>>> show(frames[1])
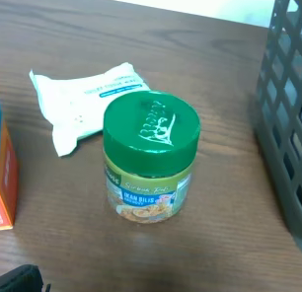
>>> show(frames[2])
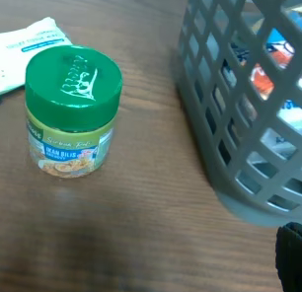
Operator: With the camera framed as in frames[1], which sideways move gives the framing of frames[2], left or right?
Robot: right
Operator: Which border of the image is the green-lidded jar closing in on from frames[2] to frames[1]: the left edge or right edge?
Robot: right edge
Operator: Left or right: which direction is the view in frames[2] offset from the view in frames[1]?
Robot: right
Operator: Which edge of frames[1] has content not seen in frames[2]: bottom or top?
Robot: top
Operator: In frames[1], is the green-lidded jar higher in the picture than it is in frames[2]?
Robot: no
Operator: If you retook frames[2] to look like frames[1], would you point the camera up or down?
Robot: up
